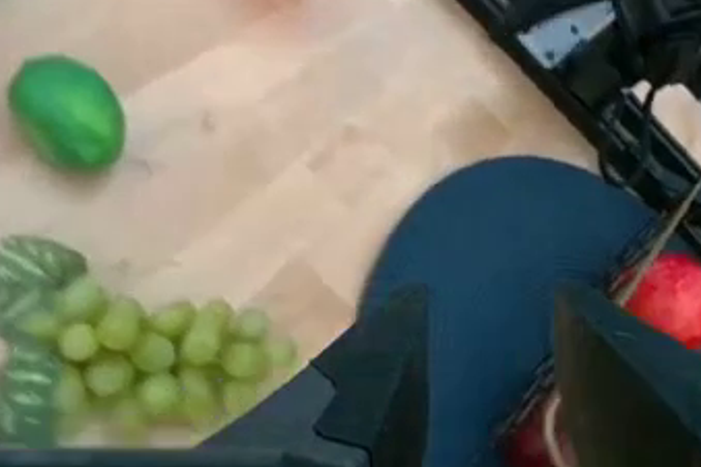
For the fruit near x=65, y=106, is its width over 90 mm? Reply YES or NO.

NO

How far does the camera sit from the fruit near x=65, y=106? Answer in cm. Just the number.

33.7

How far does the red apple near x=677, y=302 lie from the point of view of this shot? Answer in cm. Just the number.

46.0

